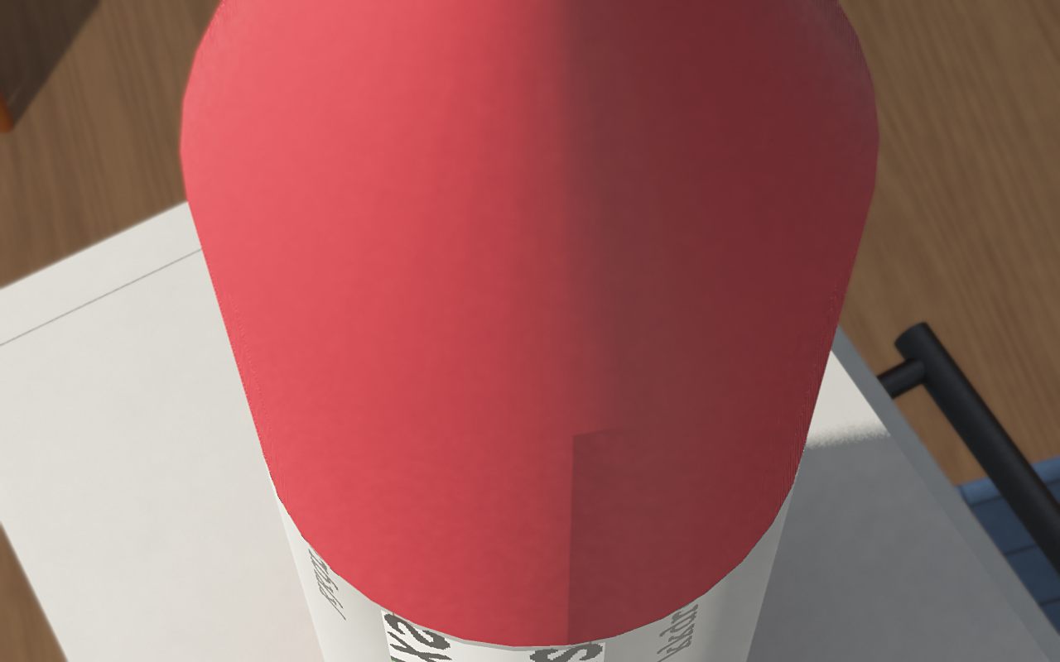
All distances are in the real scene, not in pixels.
Q1. Quick check: how far is the point at (134,200) from the point at (677,194)?
A1. approx. 179.3 cm

Q2. The point at (134,200) nearer to the lens than the point at (758,640)?
A2. no

Q3. What distance is the point at (677,194) from the camera at?
A3. approx. 23.2 cm

Q4. Out of the point at (820,319) and the point at (125,652), which is closer in?
A4. the point at (820,319)

Q5. What's the 3D distance the point at (125,652) to the point at (820,319)?
A5. approx. 26.2 cm

Q6. distance from camera to the point at (54,352)?
A6. approx. 51.1 cm

Q7. In the actual world, the point at (758,640) is how far from the point at (242,412)?
A7. approx. 13.3 cm

Q8. Estimate the camera's range to the point at (242,412).
A8. approx. 50.4 cm

